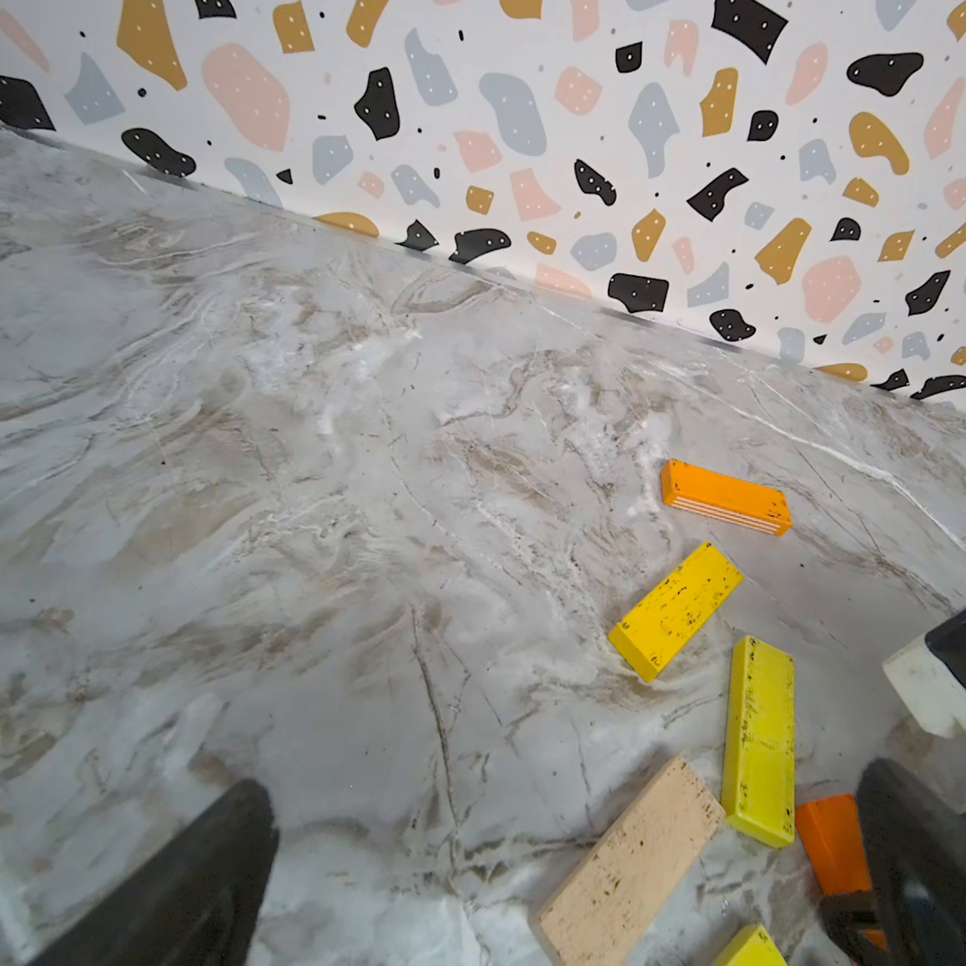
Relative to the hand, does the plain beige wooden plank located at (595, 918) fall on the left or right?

Right

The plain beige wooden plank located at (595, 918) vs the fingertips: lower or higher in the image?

Lower

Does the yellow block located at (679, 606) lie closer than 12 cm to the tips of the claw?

No

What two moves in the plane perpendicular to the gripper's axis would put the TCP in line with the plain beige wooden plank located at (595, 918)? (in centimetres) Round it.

Right 2 cm and down 14 cm

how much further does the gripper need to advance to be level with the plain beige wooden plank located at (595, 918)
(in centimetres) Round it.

About 5 cm

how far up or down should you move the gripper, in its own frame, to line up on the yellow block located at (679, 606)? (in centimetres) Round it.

Down 10 cm

